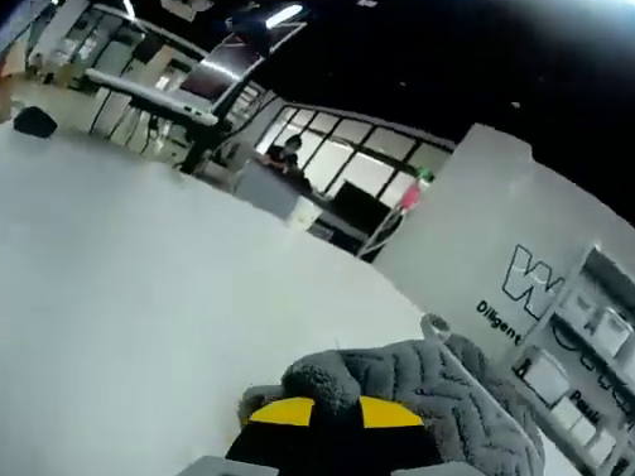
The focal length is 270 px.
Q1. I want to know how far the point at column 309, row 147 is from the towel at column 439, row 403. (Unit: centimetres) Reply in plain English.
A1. The actual distance between the point at column 309, row 147 and the towel at column 439, row 403 is close to 557.0 centimetres.

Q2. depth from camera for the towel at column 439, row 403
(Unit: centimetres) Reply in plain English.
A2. From the viewpoint of this photo, the towel at column 439, row 403 is 9.9 centimetres away.

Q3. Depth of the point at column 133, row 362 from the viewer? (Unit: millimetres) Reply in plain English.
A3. The z-distance from the camera to the point at column 133, row 362 is 110 millimetres.

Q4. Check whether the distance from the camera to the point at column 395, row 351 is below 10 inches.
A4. Yes

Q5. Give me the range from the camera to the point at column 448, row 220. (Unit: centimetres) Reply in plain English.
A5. In camera coordinates, the point at column 448, row 220 has a depth of 241.7 centimetres.

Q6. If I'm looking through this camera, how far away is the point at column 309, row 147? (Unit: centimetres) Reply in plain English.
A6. The point at column 309, row 147 lies at roughly 530.6 centimetres from the camera.

